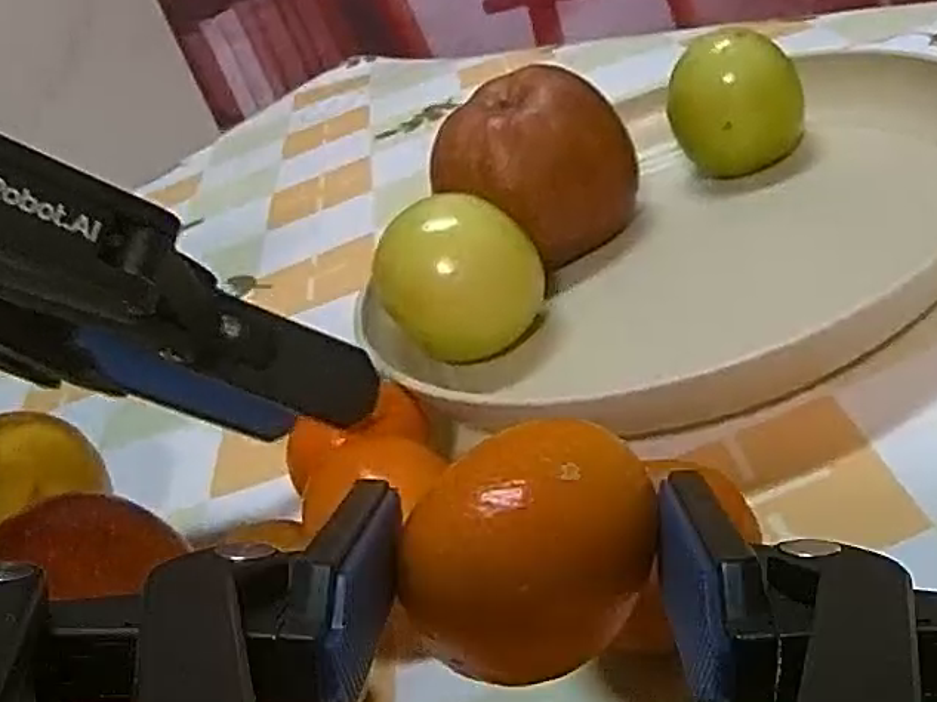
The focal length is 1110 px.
Vertical direction in the photo, the brown apple at pixel (x=533, y=138) to the green apple at pixel (x=459, y=271): down.
The translation of the plate at pixel (x=739, y=292) that puts it where the brown apple at pixel (x=533, y=138) is, in camera coordinates, is 5.6 centimeters to the left, 4.5 centimeters up and 3.2 centimeters forward.
To reach the green apple at pixel (x=459, y=271), the yellow fruit at pixel (x=15, y=459) would have to move horizontally in the image, toward the right.
In image terms, the vertical direction the green apple at pixel (x=459, y=271) must move to reach the yellow fruit at pixel (x=15, y=459) is down.
